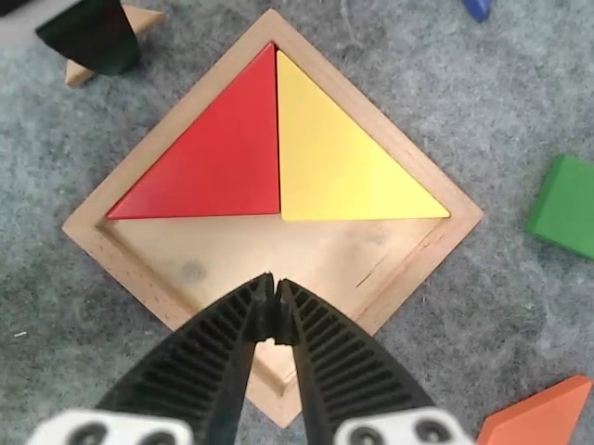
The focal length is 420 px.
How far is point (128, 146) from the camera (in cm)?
17.5
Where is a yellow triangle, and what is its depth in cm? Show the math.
Pixel: (339, 175)
Edge pixels: (282, 217), (364, 132)
Size in the image = sqrt((364 - 282)**2 + (217 - 132)**2) = 118 px
Actual size ~ 4.8 cm
Depth = focal length * actual size / size in the image = 420 * 4.8 / 118 = 17.1 cm
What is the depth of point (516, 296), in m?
0.18
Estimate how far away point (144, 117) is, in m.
0.17
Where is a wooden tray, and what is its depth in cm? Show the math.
Pixel: (180, 263)
Edge pixels: (170, 328), (377, 110)
Size in the image = sqrt((377 - 170)**2 + (328 - 110)**2) = 301 px
Actual size ~ 12.2 cm
Depth = focal length * actual size / size in the image = 420 * 12.2 / 301 = 17.0 cm
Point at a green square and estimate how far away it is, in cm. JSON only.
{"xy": [561, 217], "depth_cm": 17.4}
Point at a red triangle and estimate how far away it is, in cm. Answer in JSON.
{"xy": [219, 171], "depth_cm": 16.8}
